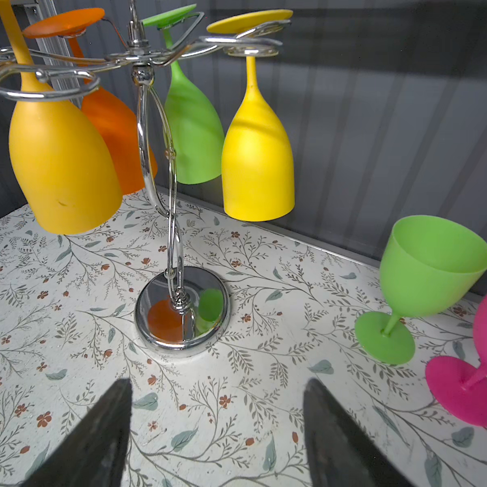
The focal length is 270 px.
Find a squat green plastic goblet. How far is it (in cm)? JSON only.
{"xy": [414, 289], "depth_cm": 27.3}
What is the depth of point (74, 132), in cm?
21.4
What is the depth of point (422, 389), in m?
0.33
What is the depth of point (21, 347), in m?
0.40
